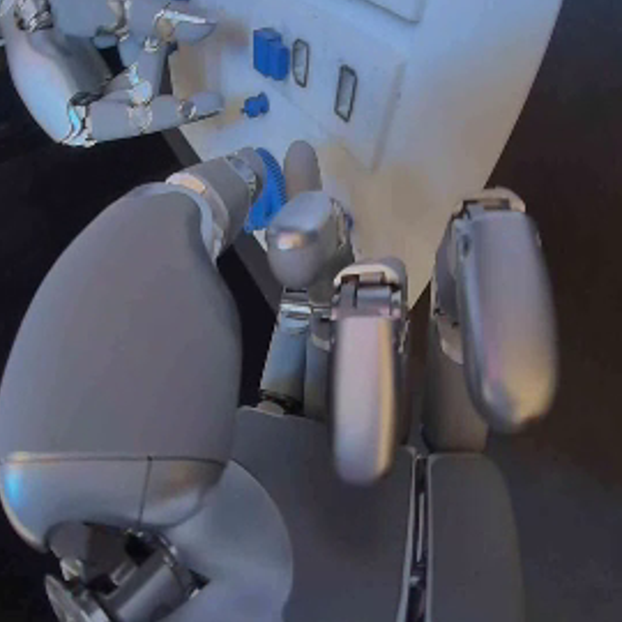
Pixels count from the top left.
depth of the spot at (x=332, y=100)
No need to be exact.
=> It's 6 inches away.
depth of the spot at (x=478, y=155)
No need to be exact.
=> It's 5 inches away.
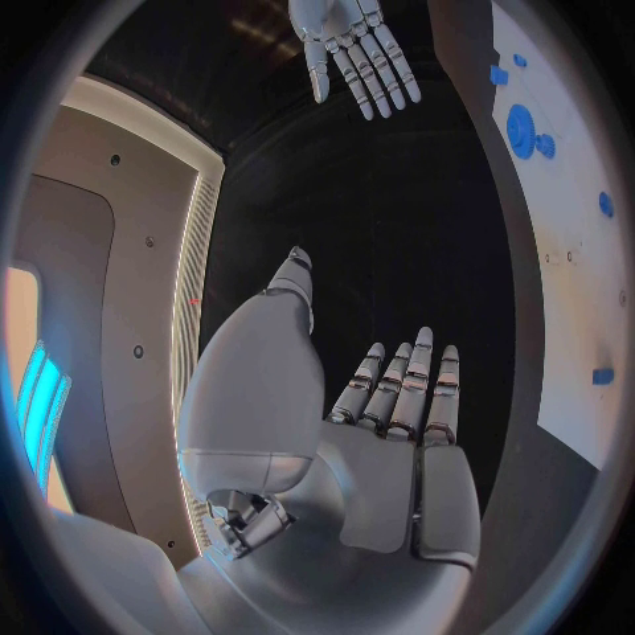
depth of the spot at (x=324, y=205)
No need to be exact.
=> It's 26 inches away.
depth of the spot at (x=299, y=189)
No need to be exact.
=> It's 30 inches away.
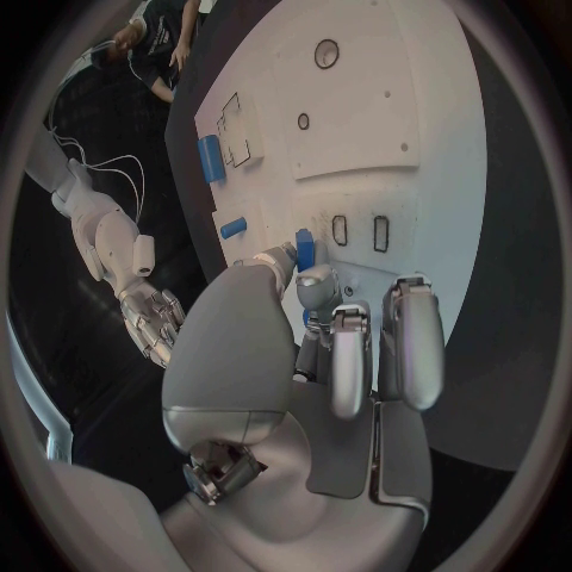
depth of the spot at (x=312, y=162)
No need to be exact.
=> It's 5 inches away.
depth of the spot at (x=209, y=131)
No need to be exact.
=> It's 9 inches away.
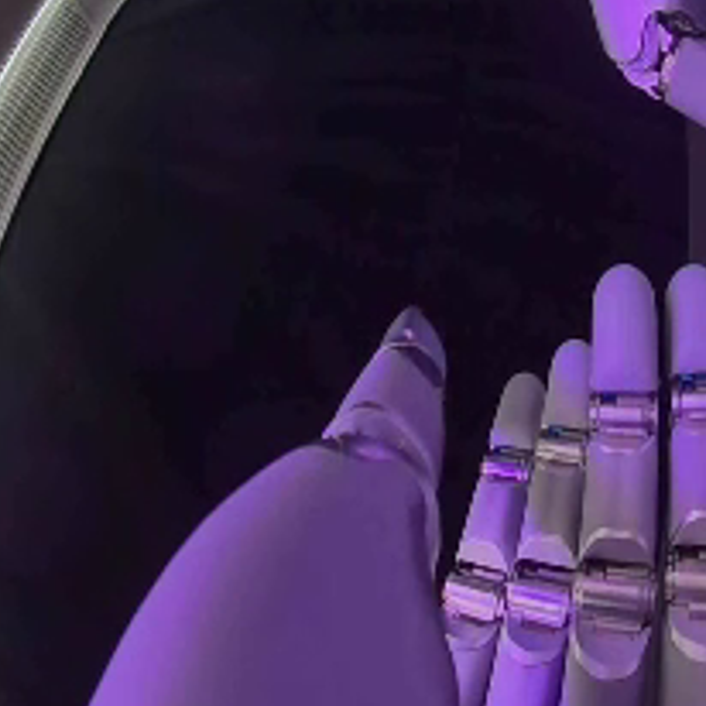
depth of the spot at (x=159, y=310)
No need to be exact.
=> It's 34 inches away.
depth of the spot at (x=8, y=426)
No need to be exact.
=> It's 39 inches away.
